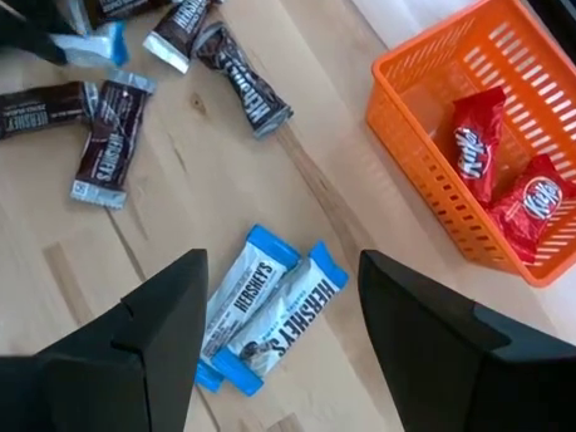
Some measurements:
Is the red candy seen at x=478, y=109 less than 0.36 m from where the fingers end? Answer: Yep.
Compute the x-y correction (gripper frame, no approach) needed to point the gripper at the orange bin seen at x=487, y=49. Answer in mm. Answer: 150 mm to the right, 58 mm up.
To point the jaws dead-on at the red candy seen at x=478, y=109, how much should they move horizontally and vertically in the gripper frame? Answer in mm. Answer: 136 mm to the right, 21 mm up.
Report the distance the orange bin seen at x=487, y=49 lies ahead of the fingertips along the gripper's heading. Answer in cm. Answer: About 20.2 cm.
